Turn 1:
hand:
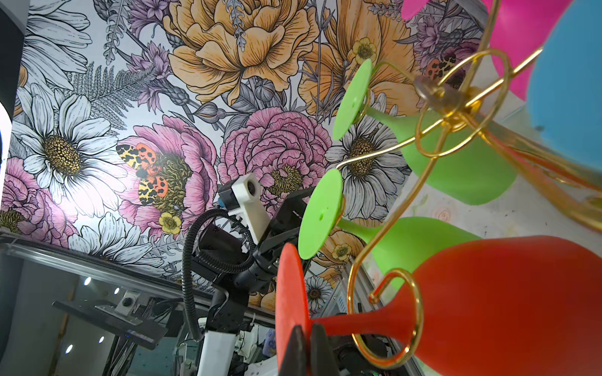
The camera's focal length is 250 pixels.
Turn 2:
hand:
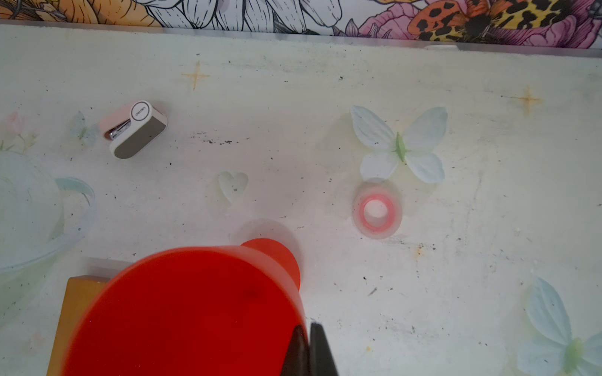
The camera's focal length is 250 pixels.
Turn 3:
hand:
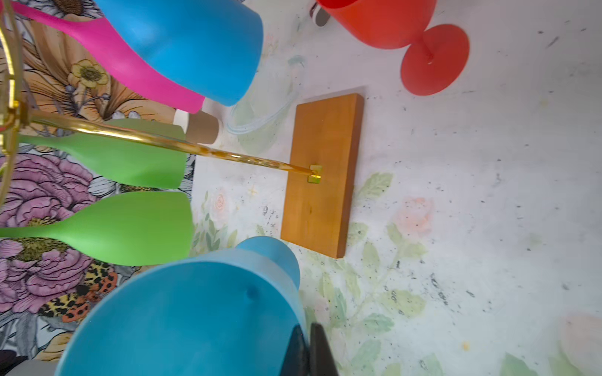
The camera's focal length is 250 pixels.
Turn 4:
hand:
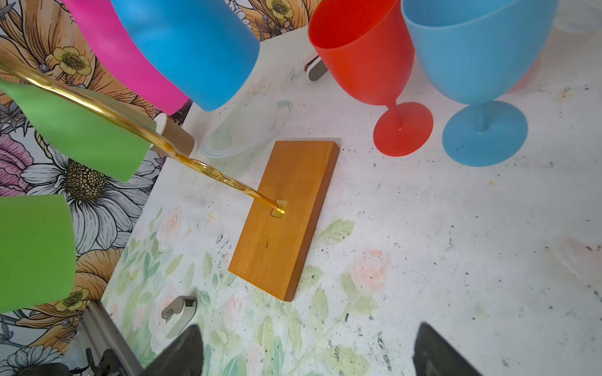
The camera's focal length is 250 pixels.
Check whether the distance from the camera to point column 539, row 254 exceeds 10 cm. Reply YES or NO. YES.
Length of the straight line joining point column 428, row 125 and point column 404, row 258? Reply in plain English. Roughly 15.5 cm.
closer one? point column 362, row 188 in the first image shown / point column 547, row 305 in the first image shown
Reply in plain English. Point column 547, row 305 in the first image shown is closer.
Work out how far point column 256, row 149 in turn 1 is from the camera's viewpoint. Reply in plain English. Looks like 68.3 cm.
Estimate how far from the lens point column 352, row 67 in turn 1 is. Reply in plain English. Estimated at 65.0 cm.
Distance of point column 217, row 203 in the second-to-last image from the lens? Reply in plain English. About 63.0 cm from the camera.
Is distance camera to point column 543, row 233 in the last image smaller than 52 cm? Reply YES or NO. YES.
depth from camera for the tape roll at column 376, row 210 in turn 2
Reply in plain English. 26.1 cm or so.
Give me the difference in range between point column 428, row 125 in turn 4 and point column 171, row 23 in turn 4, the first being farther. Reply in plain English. My estimate is 12.1 cm.
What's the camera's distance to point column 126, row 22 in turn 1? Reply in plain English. That's 57.4 cm.
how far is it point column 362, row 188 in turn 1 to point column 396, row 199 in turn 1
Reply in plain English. Close to 10.1 cm.
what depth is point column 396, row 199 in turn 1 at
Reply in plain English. Point column 396, row 199 in turn 1 sits about 70.1 cm away.
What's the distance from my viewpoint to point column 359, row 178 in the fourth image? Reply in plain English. Maybe 33.4 cm.
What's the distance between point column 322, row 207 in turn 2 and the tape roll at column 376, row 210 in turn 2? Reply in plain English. Just about 5.7 cm.
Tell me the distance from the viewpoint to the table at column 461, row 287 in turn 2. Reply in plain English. The camera is 24.1 cm from the table at column 461, row 287 in turn 2.
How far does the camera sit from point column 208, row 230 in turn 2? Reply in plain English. Point column 208, row 230 in turn 2 sits about 27.5 cm away.
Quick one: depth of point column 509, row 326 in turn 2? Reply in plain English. 23.1 cm.
